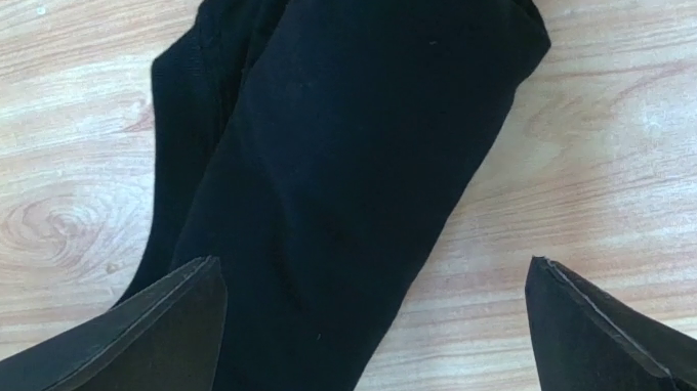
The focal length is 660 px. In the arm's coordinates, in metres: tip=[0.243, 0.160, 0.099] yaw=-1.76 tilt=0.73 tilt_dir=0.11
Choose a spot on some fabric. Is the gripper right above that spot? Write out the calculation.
Fabric: pixel (340, 75)
Spot straight below the gripper: (424, 222)
Error right in the picture ≈ -0.022 m
Error up in the picture ≈ 0.045 m
Picture right, in the arm's axes = (cos(yaw), sin(yaw)) = (cos(-1.76), sin(-1.76)) = (-0.188, -0.982)
Picture up, in the arm's axes = (-sin(yaw), cos(yaw)) = (0.982, -0.188)
Move = error right × picture right + error up × picture up = -0.022 × (-0.188, -0.982) + 0.045 × (0.982, -0.188) = (0.048, 0.013) m
Goal = tip + move = (0.243, 0.160) + (0.048, 0.013) = (0.291, 0.173) m
Distance to move = √(0.048² + 0.013²) = 0.050 m
Lined up (within 0.02 m)? 0.050 ≥ 0.02, so no
